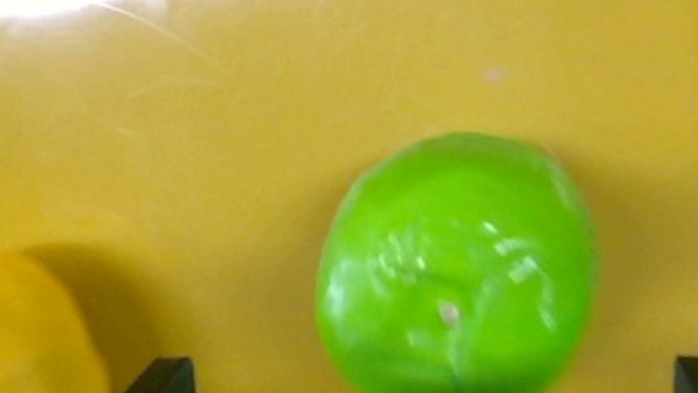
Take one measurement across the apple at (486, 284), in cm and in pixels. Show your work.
Real span ≈ 7.0 cm
Edge pixels: (323, 255), (592, 304)
Span in the image = √((592 - 323)² + (304 - 255)²) = 273 px
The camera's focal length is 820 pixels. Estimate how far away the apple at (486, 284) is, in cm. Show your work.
Distance = focal length × real span / span in the image = 820 × 7.0 / 273 = 21.0 cm
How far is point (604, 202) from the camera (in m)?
0.256
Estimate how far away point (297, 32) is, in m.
0.254
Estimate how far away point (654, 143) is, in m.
0.254
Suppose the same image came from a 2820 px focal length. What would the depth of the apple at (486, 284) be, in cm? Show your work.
Distance = focal length × real span / span in the image = 2820 × 7.0 / 273 = 72.3 cm
